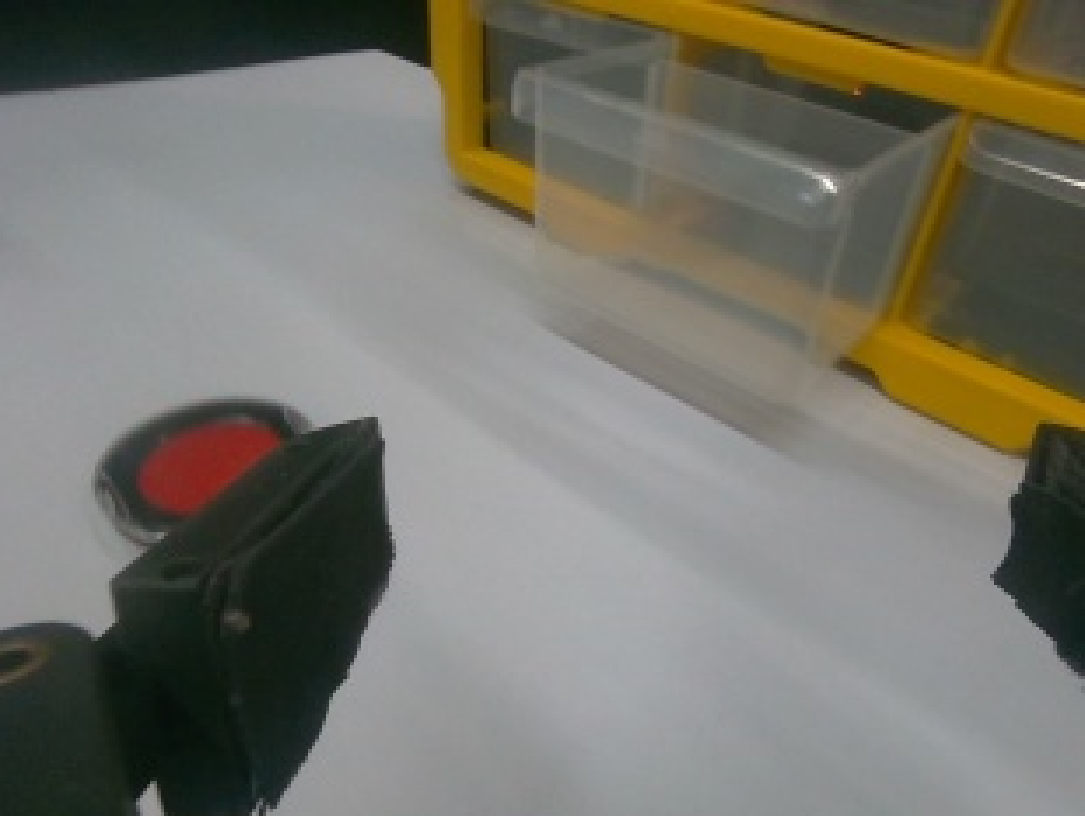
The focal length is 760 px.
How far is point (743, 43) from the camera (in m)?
0.287
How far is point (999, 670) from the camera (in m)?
0.204
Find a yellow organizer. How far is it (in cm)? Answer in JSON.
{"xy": [950, 379], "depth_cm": 28.3}
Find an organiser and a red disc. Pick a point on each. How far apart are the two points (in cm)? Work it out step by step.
Organiser: at (729, 197), depth ≈ 20.9 cm
Red disc: at (208, 453), depth ≈ 22.9 cm
Offset in the image plane ≈ 17.0 cm
Depth offset = 22.9 − 20.9 = 2.0 cm
Straight-line distance = √(offset in the image plane² + depth offset²) = √(17.0² + 2.0²) = 17.1 cm
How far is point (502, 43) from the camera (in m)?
0.370
